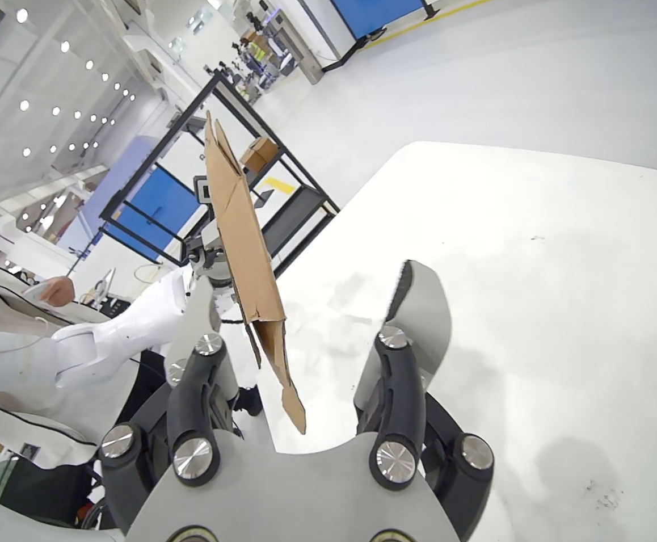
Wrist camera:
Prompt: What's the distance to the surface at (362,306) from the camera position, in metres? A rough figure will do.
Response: about 0.47 m

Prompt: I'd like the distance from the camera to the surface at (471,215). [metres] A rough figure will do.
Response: about 0.43 m

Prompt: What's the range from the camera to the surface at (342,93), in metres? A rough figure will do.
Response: about 3.46 m

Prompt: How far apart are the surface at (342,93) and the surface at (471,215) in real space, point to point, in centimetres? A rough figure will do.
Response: about 372 cm

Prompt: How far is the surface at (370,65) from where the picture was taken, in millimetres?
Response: about 3393 mm

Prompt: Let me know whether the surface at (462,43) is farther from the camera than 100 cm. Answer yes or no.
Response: yes

